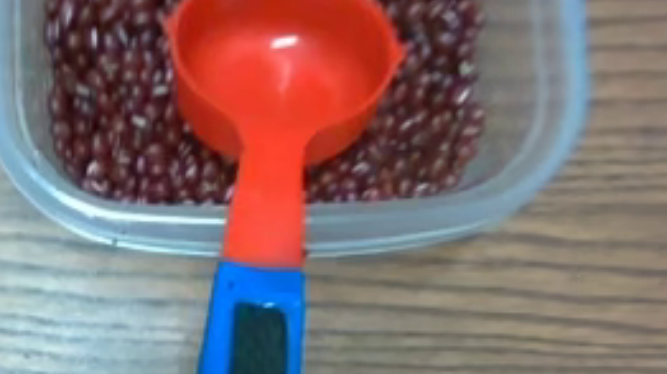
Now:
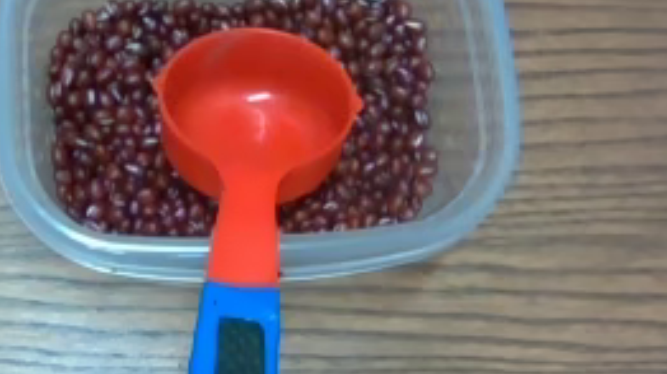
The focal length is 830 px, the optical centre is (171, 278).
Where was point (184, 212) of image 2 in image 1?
[196, 171]
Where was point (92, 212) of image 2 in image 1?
[94, 170]
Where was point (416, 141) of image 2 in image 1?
[460, 96]
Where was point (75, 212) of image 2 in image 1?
[73, 170]
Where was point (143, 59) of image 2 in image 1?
out of view
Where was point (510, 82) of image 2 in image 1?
[576, 30]
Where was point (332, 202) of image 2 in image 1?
[362, 163]
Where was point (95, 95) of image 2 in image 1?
[98, 36]
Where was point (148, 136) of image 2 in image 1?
[158, 84]
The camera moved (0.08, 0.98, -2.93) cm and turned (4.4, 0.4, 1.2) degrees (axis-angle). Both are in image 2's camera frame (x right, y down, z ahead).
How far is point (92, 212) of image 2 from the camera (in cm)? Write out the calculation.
In image 1: (94, 170)
Lens distortion: small
Without the rotation = (94, 170) rotated by (-4.4, -0.4, -1.2) degrees = (87, 236)
Shift in y = 236 - 212 = 24 px
Pixels from centre = 236 - 278 = -42 px
Depth = (focal length * move down - pixels from centre * move ahead) / shift = (830 * 0.98 - (-42) * (-2.93)) / 24 = (813.4 - 123.06) / 24 = 690.34 / 24 = 28.8 cm
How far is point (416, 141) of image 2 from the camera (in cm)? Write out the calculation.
In image 1: (460, 96)
Lens distortion: small
Without the rotation = (460, 96) rotated by (-4.4, -0.4, -1.2) degrees = (446, 156)
Shift in x = 446 - 416 = 30 px
Pixels from centre = 446 - 171 = 275 px
Depth = (focal length * move right - pixels from centre * move ahead) / shift = (830 * 0.08 - 275 * (-2.93)) / 30 = (66.4 - (-805.75)) / 30 = 872.15 / 30 = 29.1 cm
